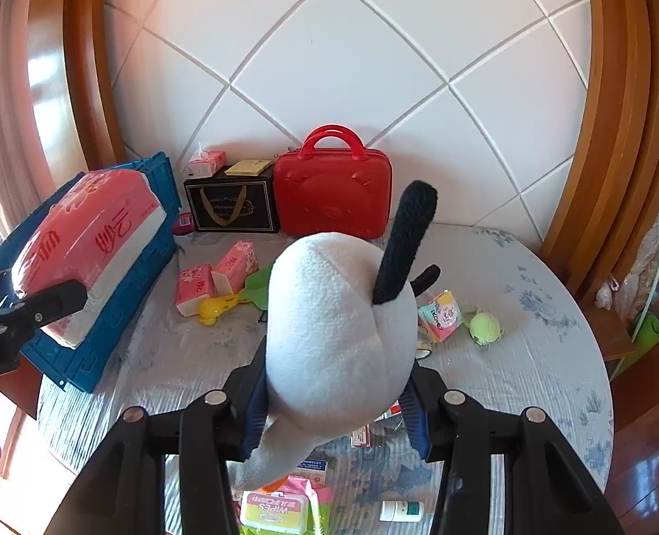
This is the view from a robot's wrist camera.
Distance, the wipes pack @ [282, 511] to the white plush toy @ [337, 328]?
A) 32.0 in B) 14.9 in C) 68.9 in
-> B
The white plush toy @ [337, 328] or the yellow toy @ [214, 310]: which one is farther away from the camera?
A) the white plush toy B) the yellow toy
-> B
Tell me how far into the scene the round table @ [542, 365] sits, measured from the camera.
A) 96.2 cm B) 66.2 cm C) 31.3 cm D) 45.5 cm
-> D
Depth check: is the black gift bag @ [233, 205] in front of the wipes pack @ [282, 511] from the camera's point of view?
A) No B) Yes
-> A
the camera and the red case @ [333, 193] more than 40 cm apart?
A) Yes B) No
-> A
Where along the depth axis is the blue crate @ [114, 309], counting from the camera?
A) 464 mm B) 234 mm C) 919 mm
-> A
